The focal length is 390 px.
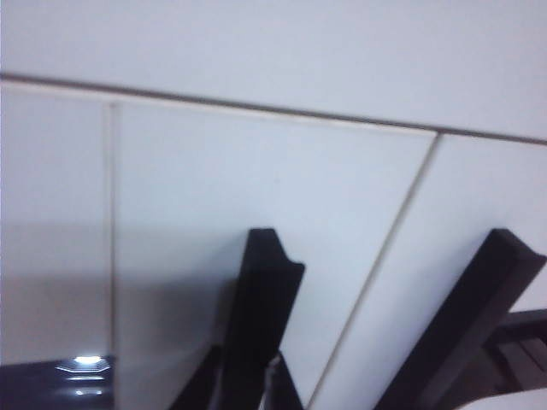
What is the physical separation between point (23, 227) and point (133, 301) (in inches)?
1.34

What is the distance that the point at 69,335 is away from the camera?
0.362 feet

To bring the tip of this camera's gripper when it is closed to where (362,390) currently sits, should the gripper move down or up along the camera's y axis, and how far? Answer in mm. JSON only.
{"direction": "down", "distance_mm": 38}

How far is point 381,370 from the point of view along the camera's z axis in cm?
15.8

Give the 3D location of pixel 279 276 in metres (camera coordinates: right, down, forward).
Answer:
(0.000, 0.017, 0.091)

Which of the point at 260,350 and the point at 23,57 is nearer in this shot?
the point at 23,57

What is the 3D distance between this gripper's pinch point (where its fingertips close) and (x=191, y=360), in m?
0.038

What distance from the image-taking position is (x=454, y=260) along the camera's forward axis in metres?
0.133

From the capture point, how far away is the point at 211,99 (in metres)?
0.083

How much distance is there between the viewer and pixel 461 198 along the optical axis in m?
0.119

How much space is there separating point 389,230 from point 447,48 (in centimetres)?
5.2

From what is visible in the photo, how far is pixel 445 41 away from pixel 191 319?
100 mm

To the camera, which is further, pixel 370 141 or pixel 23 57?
pixel 370 141

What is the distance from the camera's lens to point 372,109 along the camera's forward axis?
0.095 metres

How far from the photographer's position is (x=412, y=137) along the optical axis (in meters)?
0.102

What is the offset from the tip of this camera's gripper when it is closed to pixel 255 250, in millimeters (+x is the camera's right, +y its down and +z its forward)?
(3, -27, 1)

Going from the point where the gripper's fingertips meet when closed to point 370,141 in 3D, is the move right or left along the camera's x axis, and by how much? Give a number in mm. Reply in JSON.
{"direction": "right", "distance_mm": 32}

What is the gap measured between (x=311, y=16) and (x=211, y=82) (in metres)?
0.024

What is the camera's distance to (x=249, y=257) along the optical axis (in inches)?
3.81

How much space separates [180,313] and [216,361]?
3.0cm

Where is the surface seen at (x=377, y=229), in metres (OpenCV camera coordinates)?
(0.029, 0.007, 0.116)

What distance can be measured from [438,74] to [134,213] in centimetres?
8.0

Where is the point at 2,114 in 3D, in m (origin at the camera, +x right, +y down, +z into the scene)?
(-0.054, -0.018, 0.076)

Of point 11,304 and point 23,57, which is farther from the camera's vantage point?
point 11,304

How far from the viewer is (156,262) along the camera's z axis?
0.338 feet
